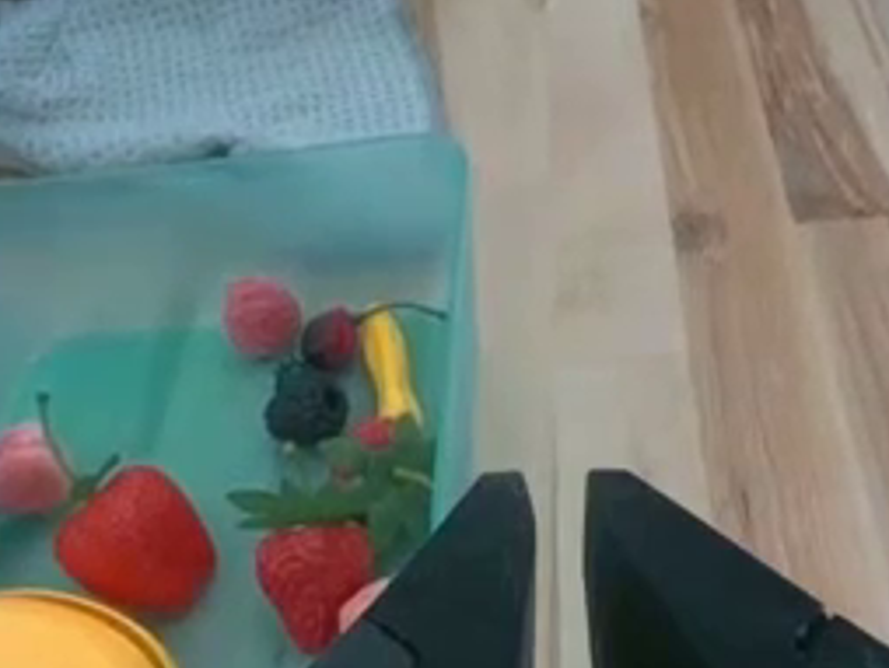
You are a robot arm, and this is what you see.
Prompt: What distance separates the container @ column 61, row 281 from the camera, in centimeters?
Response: Around 41.6 cm.

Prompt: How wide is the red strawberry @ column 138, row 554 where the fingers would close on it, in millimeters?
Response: roughly 41 mm

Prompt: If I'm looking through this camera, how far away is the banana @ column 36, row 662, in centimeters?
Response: It's about 29.1 cm away.

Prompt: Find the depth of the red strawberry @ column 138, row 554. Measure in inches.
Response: It's about 12.5 in away.

